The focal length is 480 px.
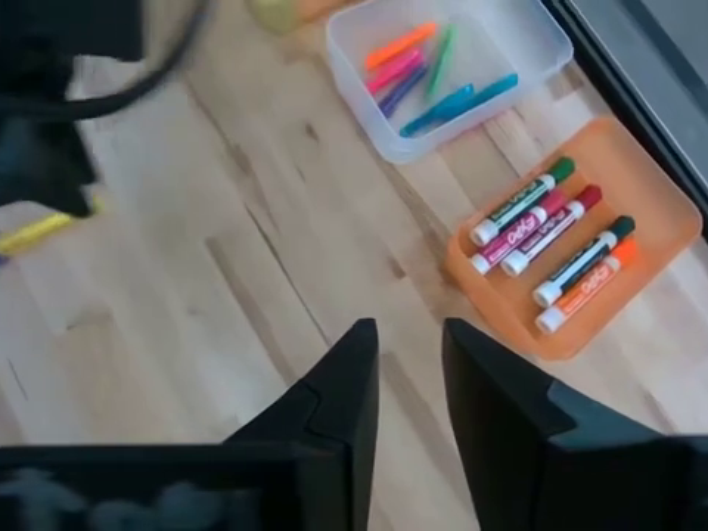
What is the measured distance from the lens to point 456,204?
43.0 centimetres

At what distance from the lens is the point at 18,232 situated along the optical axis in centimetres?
38.3

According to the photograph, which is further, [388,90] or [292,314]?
[388,90]

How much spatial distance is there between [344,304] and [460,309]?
0.099m

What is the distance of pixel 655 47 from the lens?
1.553 metres

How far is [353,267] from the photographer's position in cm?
40.8

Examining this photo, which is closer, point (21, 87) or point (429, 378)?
point (21, 87)

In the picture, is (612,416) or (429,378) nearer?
(612,416)

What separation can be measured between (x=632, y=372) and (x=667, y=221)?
13.4 cm

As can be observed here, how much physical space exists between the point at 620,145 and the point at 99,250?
44.2 centimetres

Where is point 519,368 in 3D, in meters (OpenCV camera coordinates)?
(0.028, 0.018, 0.081)

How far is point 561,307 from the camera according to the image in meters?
0.396

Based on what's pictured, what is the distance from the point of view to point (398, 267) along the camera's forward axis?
1.351 feet

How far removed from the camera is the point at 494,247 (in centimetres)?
40.5

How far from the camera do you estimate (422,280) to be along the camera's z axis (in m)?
0.411

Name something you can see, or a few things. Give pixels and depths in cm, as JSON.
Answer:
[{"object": "orange bin", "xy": [575, 235], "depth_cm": 42.5}]

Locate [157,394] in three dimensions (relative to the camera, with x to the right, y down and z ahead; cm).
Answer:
(-14.9, 9.8, 37.2)

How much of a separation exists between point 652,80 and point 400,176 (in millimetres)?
1534
